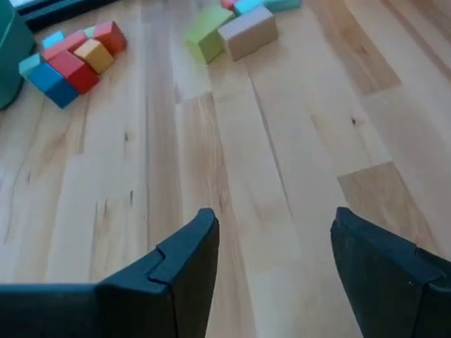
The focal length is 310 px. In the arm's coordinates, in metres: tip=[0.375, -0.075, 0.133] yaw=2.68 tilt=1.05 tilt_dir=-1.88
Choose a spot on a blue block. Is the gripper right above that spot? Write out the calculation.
Blue block: at (48, 80)
Spot straight below the gripper: (307, 310)
Offset right in the picture ≈ -0.280 m
Offset up in the picture ≈ 0.268 m
Picture right, in the arm's axes = (cos(yaw), sin(yaw)) = (cos(2.68), sin(2.68)) = (-0.895, 0.445)
Picture up, in the arm's axes = (-sin(yaw), cos(yaw)) = (-0.445, -0.895)
Move = offset right × picture right + offset up × picture up = -0.280 × (-0.895, 0.445) + 0.268 × (-0.445, -0.895) = (0.131, -0.364) m
Goal = tip + move = (0.375, -0.075) + (0.131, -0.364) = (0.506, -0.439) m
Distance to move = √(0.131² + (-0.364)²) = 0.387 m
Lined up (within 0.02 m)? 0.387 ≥ 0.02, so no
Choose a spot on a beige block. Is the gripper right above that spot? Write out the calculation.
Beige block: at (250, 32)
Spot straight below the gripper: (307, 310)
Offset right in the picture ≈ -0.023 m
Offset up in the picture ≈ 0.276 m
Picture right, in the arm's axes = (cos(yaw), sin(yaw)) = (cos(2.68), sin(2.68)) = (-0.895, 0.445)
Picture up, in the arm's axes = (-sin(yaw), cos(yaw)) = (-0.445, -0.895)
Move = offset right × picture right + offset up × picture up = -0.023 × (-0.895, 0.445) + 0.276 × (-0.445, -0.895) = (-0.102, -0.257) m
Goal = tip + move = (0.375, -0.075) + (-0.102, -0.257) = (0.273, -0.332) m
Distance to move = √((-0.102)² + (-0.257)²) = 0.277 m
Lined up (within 0.02 m)? 0.277 ≥ 0.02, so no
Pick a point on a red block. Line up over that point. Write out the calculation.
Red block: at (67, 64)
Spot straight below the gripper: (307, 310)
Offset right in the picture ≈ -0.261 m
Offset up in the picture ≈ 0.293 m
Picture right, in the arm's axes = (cos(yaw), sin(yaw)) = (cos(2.68), sin(2.68)) = (-0.895, 0.445)
Picture up, in the arm's axes = (-sin(yaw), cos(yaw)) = (-0.445, -0.895)
Move = offset right × picture right + offset up × picture up = -0.261 × (-0.895, 0.445) + 0.293 × (-0.445, -0.895) = (0.103, -0.378) m
Goal = tip + move = (0.375, -0.075) + (0.103, -0.378) = (0.478, -0.453) m
Distance to move = √(0.103² + (-0.378)²) = 0.392 m
Lined up before moving (within 0.02 m)? 0.392 ≥ 0.02, so no
